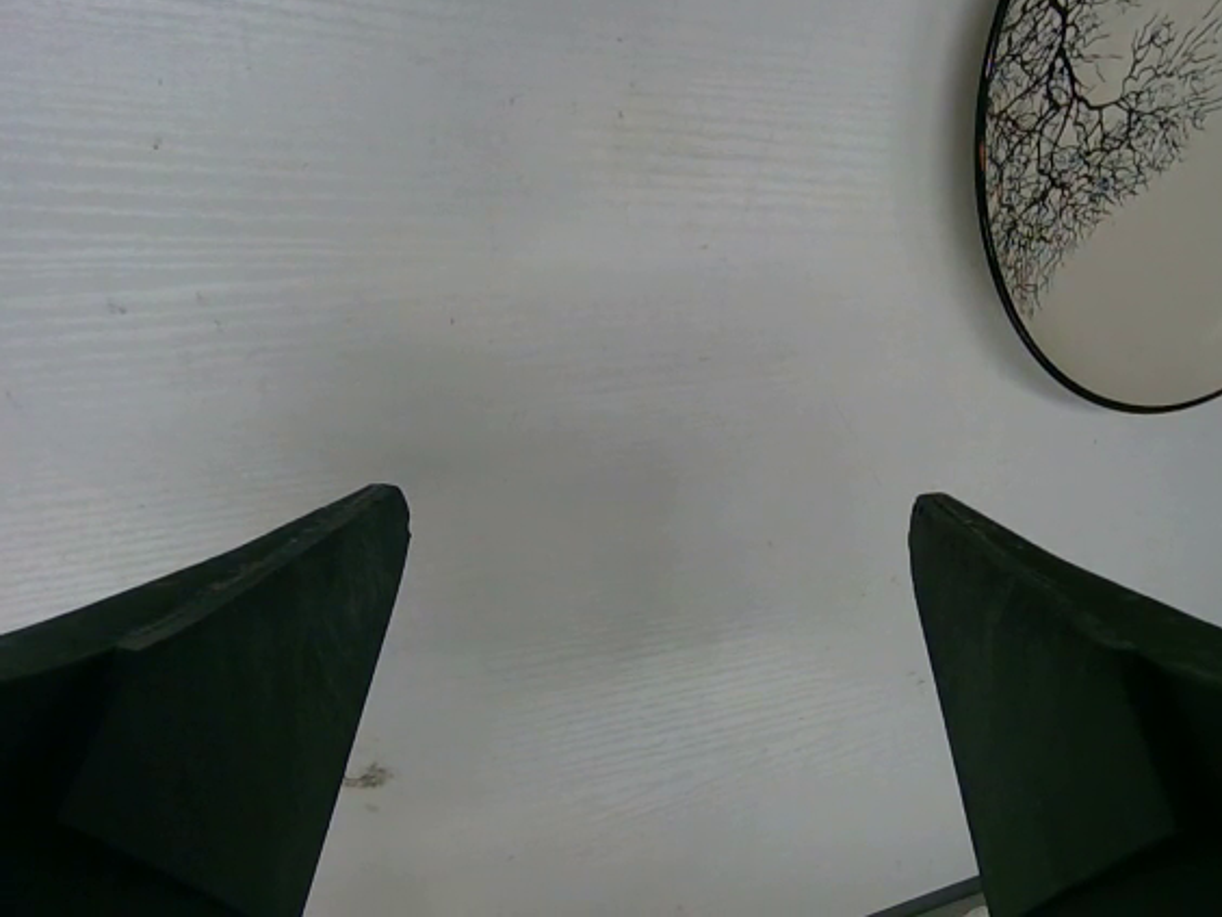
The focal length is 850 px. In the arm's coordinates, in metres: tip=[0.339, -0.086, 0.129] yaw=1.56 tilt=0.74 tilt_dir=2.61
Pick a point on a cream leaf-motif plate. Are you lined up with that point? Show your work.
Cream leaf-motif plate: pixel (1181, 105)
Spot straight below the gripper: (511, 379)
Error right in the image ≈ 0.242 m
Error up in the image ≈ 0.083 m
Image right, in the arm's axes = (cos(yaw), sin(yaw)) = (cos(1.56), sin(1.56)) = (0.011, 1.000)
Image up, in the arm's axes = (-sin(yaw), cos(yaw)) = (-1.000, 0.011)
Move = error right × image right + error up × image up = 0.242 × (0.011, 1.000) + 0.083 × (-1.000, 0.011) = (-0.080, 0.243) m
New position = tip + move = (0.339, -0.086) + (-0.080, 0.243) = (0.259, 0.157) m
Length of the move = √((-0.080)² + 0.243²) = 0.256 m
Lined up (within 0.02 m)? 0.256 ≥ 0.02, so no
